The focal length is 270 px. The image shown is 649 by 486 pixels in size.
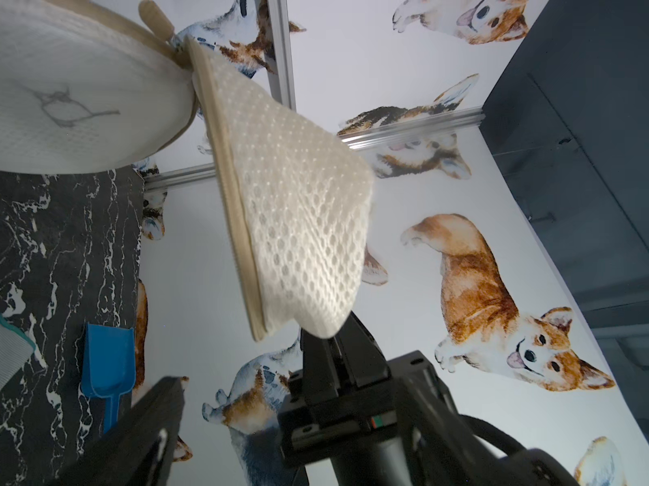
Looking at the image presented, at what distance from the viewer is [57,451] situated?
0.34m

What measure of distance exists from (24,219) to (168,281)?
1.103 feet

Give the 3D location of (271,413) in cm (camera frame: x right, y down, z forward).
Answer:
(-11.3, 33.2, 56.2)

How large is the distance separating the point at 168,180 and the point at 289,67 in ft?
1.50

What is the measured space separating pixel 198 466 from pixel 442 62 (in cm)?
96.1

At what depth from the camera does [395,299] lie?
650 mm

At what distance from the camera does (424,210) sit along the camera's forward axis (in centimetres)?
73.4

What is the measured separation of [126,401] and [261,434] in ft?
0.90

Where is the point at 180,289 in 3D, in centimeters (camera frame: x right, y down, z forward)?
(-36.3, 11.0, 64.5)

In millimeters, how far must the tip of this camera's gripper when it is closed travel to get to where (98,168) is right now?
182

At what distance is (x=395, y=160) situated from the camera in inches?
31.05

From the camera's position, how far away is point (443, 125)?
80.7 centimetres

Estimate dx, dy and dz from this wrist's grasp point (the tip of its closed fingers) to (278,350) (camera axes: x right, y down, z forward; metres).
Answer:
(-0.095, 0.177, 0.510)

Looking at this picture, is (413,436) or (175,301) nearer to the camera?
(413,436)

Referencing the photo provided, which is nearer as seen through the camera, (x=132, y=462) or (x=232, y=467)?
(x=132, y=462)

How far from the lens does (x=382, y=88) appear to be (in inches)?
26.09

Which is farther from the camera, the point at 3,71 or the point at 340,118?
the point at 340,118

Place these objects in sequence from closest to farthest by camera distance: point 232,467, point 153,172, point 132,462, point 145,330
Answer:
point 132,462
point 232,467
point 145,330
point 153,172

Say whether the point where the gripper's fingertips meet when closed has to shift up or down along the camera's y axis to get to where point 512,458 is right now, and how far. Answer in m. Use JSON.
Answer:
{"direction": "down", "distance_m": 0.040}

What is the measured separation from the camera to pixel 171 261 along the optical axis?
2.198 ft

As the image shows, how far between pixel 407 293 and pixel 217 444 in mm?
504

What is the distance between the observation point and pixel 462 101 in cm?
77.4

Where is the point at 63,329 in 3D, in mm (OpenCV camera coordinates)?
(-408, 127, 378)

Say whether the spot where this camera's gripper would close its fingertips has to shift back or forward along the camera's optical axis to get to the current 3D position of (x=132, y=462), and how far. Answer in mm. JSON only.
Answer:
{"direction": "back", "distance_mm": 36}

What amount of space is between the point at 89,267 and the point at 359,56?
65.2 centimetres

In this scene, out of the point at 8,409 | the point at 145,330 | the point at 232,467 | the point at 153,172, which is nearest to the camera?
the point at 8,409

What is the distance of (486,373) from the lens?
598 mm
